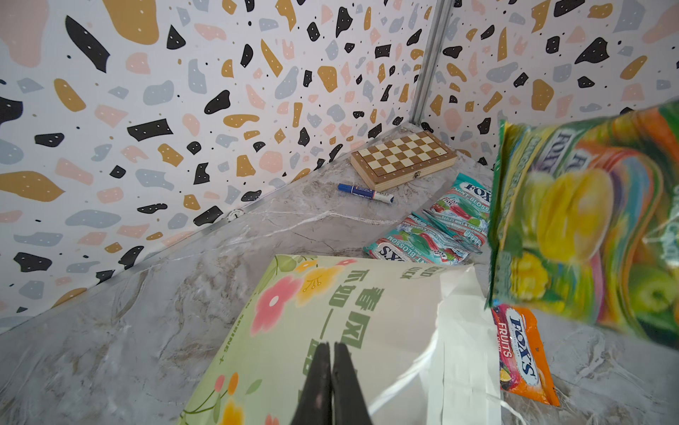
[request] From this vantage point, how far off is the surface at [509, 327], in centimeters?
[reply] 36.3 cm
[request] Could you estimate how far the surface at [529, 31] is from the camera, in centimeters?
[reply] 49.4 cm
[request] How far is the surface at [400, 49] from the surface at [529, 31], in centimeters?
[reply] 26.1 cm
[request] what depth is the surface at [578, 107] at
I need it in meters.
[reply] 0.493 m
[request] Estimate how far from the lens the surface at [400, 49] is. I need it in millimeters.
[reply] 582 mm
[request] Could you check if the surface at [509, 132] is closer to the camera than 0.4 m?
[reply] Yes
